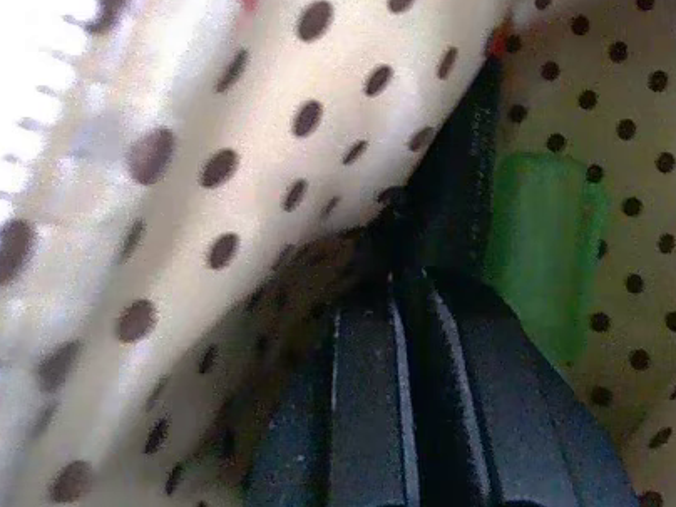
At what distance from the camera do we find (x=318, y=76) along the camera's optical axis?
0.211ft

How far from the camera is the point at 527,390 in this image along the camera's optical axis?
68 mm

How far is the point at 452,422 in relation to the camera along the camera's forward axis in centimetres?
6.9

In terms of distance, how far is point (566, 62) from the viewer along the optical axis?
0.106 m

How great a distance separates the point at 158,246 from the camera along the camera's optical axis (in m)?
0.063

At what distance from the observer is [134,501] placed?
7.3cm

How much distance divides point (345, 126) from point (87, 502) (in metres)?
0.046

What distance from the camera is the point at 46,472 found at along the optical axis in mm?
63

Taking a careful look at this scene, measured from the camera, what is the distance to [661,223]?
0.101m

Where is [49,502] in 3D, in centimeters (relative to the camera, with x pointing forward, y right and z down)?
(6.4, -2.7, 2.3)

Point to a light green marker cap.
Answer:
[542,248]

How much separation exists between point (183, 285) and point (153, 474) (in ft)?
0.077

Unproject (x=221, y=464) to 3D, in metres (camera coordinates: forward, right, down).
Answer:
(0.086, -0.015, 0.027)

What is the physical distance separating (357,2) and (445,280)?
0.036 metres

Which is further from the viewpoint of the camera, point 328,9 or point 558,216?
point 558,216

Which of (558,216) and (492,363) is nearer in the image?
(492,363)

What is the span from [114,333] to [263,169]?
21 mm
